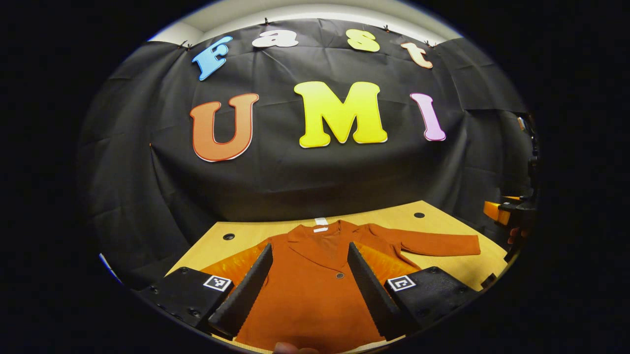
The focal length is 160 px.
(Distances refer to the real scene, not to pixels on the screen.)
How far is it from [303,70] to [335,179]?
0.528 metres

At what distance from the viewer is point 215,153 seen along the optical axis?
0.542m

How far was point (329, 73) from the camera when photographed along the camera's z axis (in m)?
0.495

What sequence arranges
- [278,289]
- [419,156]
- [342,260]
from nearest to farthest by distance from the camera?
[278,289]
[342,260]
[419,156]

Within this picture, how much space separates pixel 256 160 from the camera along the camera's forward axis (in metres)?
0.561

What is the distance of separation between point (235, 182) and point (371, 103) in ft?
2.133

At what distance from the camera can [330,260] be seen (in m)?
0.399

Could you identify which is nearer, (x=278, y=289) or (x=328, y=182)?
(x=278, y=289)

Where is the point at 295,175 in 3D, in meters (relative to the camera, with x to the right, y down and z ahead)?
(-0.069, -0.022, 0.585)

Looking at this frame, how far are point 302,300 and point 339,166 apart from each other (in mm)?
504

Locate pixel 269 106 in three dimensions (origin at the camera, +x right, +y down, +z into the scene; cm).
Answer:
(-16.5, -32.2, 52.2)

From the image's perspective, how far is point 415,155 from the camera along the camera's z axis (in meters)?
0.587

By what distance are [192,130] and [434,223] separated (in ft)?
3.613

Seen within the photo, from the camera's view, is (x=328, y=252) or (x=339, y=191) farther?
(x=339, y=191)

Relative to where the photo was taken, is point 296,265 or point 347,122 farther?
point 347,122

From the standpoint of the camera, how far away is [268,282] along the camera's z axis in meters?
0.318

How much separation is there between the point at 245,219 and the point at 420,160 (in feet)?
2.865

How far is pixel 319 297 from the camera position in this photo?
258 mm

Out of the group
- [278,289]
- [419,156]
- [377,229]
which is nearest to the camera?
[278,289]

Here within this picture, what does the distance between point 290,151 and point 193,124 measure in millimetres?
484

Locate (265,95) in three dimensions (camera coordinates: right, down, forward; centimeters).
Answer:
(-18.9, -37.9, 51.1)

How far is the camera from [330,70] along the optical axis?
49.1 centimetres

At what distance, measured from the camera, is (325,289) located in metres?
0.283
